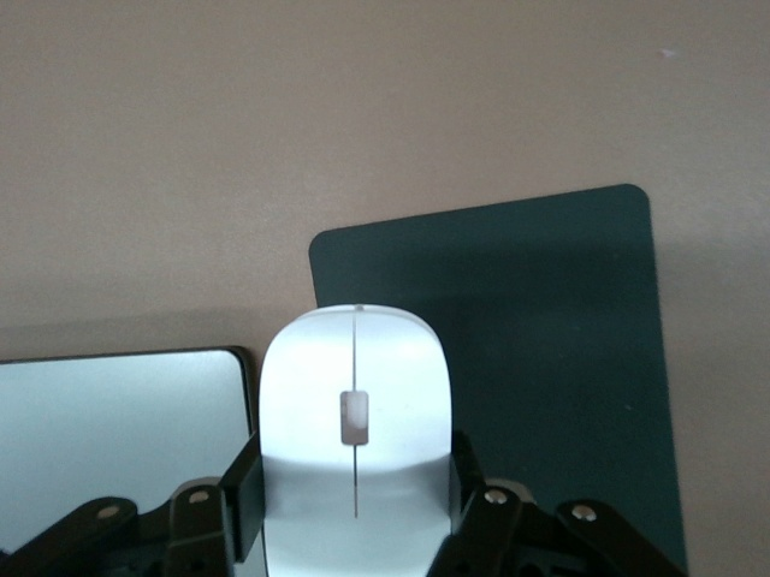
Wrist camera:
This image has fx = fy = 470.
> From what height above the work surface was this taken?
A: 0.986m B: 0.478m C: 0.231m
C
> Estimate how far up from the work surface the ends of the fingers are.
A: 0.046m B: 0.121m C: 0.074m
C
